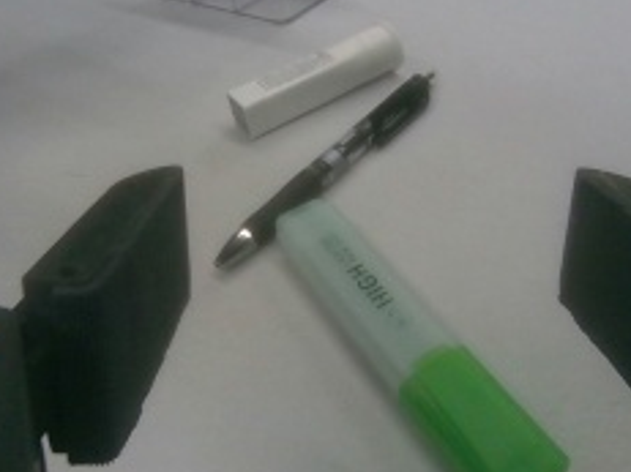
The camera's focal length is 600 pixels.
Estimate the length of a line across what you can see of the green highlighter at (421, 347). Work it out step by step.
Physical span ~ 2.2 cm
Opposite edges: (386, 380), (442, 329)
Span in pixels = sqrt((442 - 386)**2 + (380 - 329)**2) = 76 px
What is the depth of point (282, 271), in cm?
21.7
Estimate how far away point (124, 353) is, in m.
0.072
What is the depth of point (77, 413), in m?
0.069
